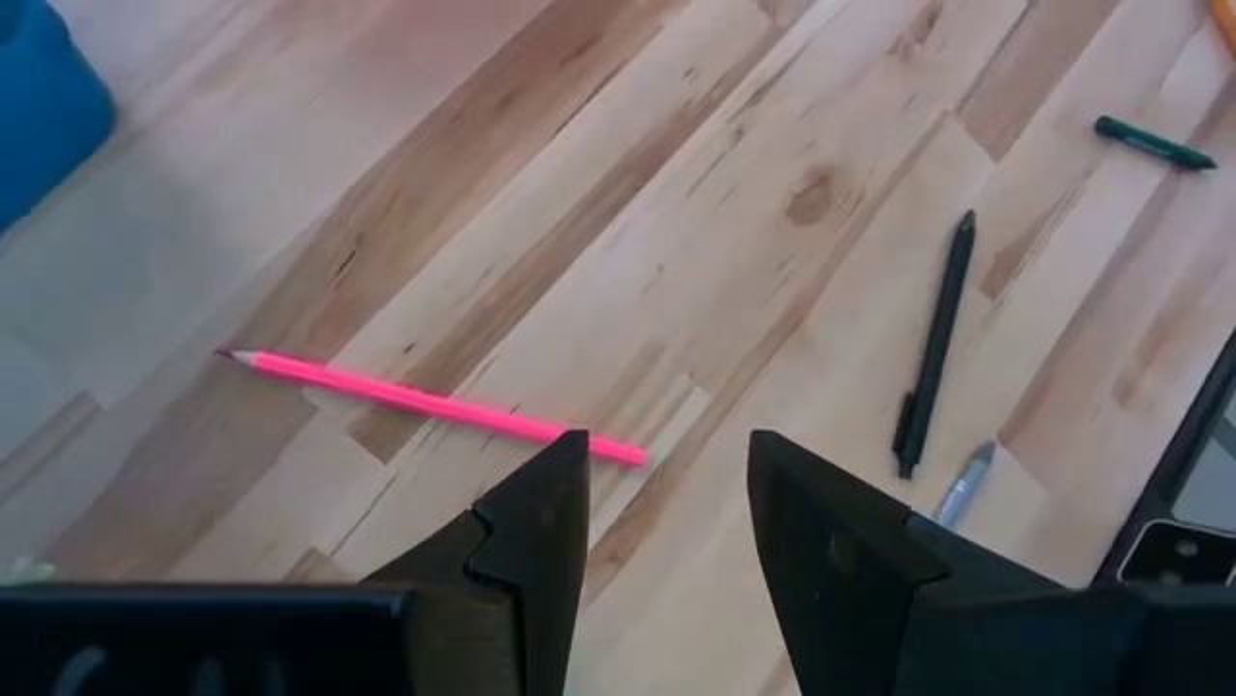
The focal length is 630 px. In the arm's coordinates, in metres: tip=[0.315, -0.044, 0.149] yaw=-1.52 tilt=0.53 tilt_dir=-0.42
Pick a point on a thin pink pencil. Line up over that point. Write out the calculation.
Thin pink pencil: at (427, 403)
Where the gripper would land: (549, 443)
Gap right in the image ≈ -0.050 m
Gap up in the image ≈ 0.017 m
Image right, in the arm's axes = (cos(yaw), sin(yaw)) = (cos(-1.52), sin(-1.52)) = (0.051, -0.999)
Image up, in the arm's axes = (-sin(yaw), cos(yaw)) = (0.999, 0.051)
Move = gap right × image right + gap up × image up = -0.050 × (0.051, -0.999) + 0.017 × (0.999, 0.051) = (0.014, 0.051) m
New position = tip + move = (0.315, -0.044) + (0.014, 0.051) = (0.329, 0.007) m
Distance to move = √(0.014² + 0.051²) = 0.053 m
Lined up already (within 0.02 m)? 0.053 ≥ 0.02, so no
